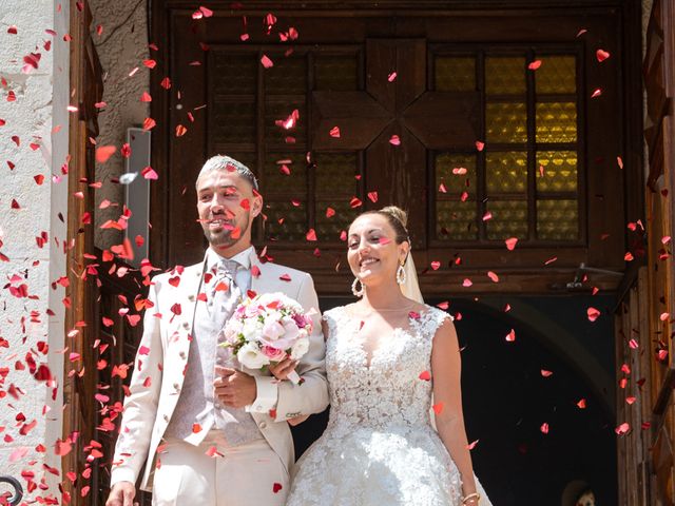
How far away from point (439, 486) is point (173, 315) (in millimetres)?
1105

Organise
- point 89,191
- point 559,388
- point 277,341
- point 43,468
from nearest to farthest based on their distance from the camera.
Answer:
point 277,341
point 43,468
point 89,191
point 559,388

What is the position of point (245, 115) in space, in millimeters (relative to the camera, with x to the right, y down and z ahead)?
(-505, -753, 15097)

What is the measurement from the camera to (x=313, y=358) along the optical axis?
10067mm

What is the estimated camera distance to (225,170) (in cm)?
965

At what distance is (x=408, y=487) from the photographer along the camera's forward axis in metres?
9.64

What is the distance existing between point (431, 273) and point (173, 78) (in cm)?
177

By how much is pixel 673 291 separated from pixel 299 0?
14.1 feet

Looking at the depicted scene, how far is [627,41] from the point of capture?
15.0 m

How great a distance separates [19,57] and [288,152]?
3.92m

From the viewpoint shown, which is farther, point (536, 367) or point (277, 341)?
point (536, 367)

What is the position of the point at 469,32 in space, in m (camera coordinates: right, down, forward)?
(0.73, -1.21, 15.13)

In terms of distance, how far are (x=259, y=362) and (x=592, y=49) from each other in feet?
21.2

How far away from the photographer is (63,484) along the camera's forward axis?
1117 cm

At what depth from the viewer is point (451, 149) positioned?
590 inches

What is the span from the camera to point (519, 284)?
49.1 ft

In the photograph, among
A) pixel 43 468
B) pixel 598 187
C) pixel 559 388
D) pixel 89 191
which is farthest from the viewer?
pixel 559 388

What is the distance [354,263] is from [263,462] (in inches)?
44.8

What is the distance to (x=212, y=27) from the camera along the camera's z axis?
15.1 m

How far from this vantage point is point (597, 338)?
1747 centimetres

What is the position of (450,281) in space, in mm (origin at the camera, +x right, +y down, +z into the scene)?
(617, 158, 15011)

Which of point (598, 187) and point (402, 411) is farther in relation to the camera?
point (598, 187)

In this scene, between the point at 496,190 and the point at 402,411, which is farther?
the point at 496,190
